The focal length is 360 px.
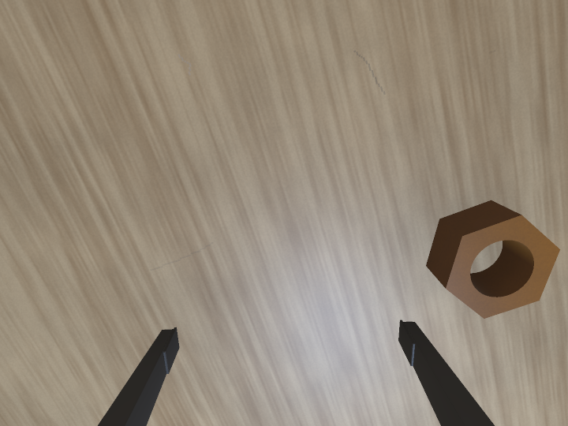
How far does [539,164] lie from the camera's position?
0.483ft

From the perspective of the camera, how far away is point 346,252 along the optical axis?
6.22 inches

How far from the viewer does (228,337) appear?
171mm

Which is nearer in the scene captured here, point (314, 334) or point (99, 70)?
point (99, 70)

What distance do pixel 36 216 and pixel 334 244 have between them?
0.126 meters

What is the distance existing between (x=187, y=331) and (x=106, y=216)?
6.4 cm

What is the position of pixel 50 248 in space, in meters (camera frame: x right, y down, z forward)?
(-0.101, 0.015, 0.156)

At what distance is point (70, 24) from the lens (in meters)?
0.130

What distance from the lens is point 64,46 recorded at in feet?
0.432

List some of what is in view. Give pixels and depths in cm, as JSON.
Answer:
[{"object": "nut", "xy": [510, 270], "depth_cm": 15.1}]

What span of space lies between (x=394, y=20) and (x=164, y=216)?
117 mm

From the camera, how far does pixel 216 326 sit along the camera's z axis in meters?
0.169

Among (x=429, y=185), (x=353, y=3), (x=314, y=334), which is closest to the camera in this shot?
(x=353, y=3)

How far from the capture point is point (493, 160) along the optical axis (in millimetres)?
146

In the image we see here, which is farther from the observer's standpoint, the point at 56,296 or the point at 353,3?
the point at 56,296

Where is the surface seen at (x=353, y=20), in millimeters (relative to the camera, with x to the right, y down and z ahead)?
(25, -69, 130)

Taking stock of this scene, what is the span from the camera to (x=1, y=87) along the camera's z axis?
13.6cm

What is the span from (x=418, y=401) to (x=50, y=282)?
0.186m
